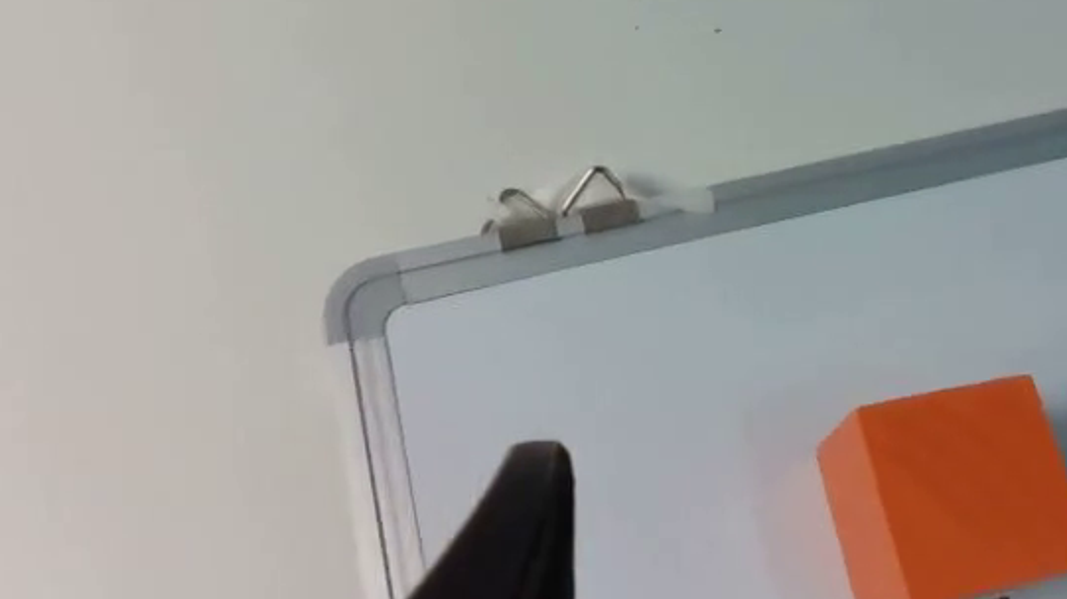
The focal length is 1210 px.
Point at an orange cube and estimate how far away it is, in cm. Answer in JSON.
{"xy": [953, 495], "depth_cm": 30.1}
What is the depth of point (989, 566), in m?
0.294
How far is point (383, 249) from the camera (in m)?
0.383
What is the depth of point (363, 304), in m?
0.372
